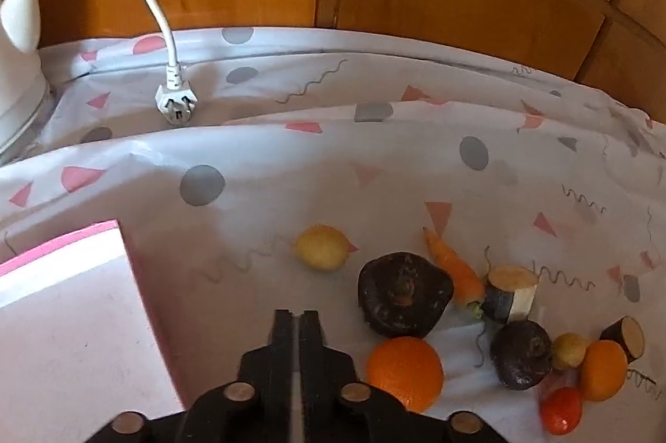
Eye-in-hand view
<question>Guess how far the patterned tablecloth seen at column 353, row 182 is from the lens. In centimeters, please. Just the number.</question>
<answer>24.1</answer>
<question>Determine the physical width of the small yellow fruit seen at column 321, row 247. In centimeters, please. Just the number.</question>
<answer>2.9</answer>
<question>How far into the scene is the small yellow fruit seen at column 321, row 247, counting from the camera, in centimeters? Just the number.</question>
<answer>19.3</answer>
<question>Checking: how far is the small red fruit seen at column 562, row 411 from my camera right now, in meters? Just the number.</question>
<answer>0.138</answer>
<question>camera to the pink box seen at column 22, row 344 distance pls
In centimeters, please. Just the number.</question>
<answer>15.6</answer>
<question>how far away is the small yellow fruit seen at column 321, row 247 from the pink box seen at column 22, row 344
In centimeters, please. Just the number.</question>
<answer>18.7</answer>
